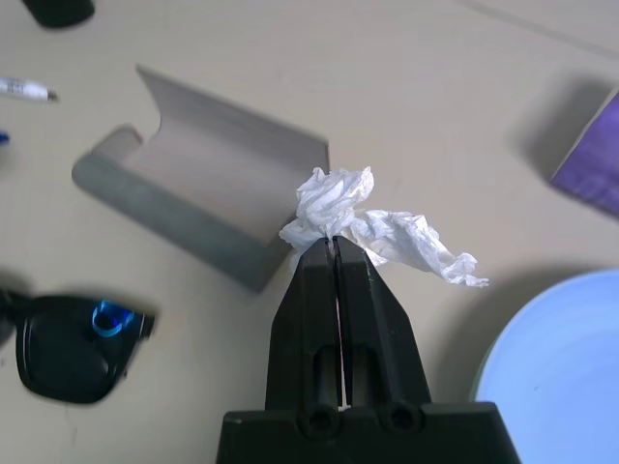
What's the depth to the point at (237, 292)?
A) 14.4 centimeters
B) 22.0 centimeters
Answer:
B) 22.0 centimeters
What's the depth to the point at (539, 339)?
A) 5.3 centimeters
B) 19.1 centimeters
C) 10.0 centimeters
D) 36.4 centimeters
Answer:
B) 19.1 centimeters
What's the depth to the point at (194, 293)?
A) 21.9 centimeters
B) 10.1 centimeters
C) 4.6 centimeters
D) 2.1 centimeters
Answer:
A) 21.9 centimeters
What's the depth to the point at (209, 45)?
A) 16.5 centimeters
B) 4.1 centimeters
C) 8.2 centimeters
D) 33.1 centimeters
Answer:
D) 33.1 centimeters
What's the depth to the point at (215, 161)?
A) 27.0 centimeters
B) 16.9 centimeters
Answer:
A) 27.0 centimeters
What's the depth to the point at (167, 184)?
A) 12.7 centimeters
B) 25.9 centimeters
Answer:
B) 25.9 centimeters
